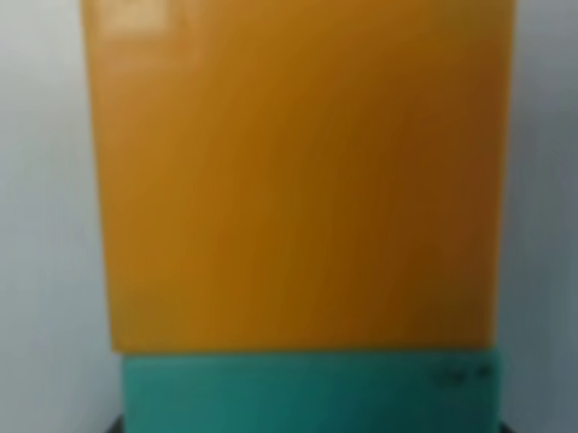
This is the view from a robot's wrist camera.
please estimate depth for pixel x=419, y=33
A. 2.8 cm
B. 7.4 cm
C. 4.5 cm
B
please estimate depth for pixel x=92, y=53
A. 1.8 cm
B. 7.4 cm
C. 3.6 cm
B
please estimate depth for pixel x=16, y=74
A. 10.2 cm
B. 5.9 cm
A
